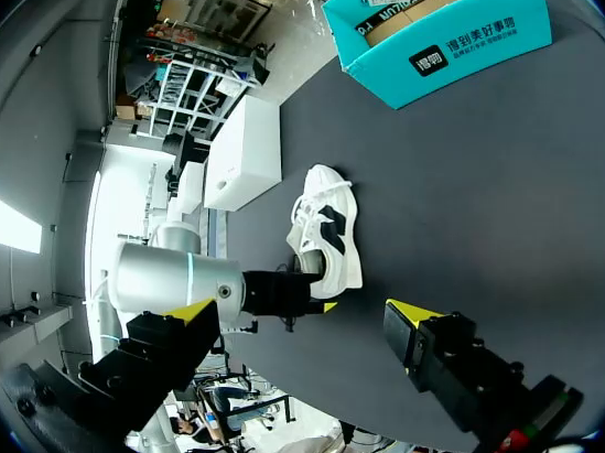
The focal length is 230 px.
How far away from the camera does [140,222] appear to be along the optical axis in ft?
12.494

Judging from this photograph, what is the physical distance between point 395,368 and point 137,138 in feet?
18.599

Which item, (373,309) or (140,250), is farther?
(373,309)

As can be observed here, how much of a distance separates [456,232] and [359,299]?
0.230 m

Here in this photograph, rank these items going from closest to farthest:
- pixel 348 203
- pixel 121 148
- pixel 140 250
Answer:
pixel 140 250
pixel 348 203
pixel 121 148

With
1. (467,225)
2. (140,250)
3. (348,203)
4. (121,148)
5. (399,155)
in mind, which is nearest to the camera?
(140,250)

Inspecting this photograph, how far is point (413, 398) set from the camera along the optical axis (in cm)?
30.3

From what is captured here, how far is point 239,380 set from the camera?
71.08 inches

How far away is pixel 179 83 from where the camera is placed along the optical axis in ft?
9.007

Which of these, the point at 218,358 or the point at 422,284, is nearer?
the point at 422,284

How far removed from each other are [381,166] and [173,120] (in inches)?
183.08

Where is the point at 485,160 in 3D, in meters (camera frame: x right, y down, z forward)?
(0.282, -0.099, 0.263)

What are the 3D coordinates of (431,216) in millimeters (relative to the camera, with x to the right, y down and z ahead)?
(212, -15, 339)

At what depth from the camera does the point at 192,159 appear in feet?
11.444

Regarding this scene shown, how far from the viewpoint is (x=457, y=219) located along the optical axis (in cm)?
30.2

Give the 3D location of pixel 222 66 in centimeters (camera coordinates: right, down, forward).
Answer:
(-116.5, -229.6, 261.1)

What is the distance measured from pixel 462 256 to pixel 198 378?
253.5cm

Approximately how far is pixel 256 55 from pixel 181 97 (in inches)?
56.00

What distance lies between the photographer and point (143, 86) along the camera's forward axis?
2.524 meters

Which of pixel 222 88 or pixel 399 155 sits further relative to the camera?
pixel 222 88

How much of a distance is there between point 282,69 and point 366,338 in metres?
3.060

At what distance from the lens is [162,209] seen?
3551 mm

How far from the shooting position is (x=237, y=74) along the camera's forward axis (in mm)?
2850
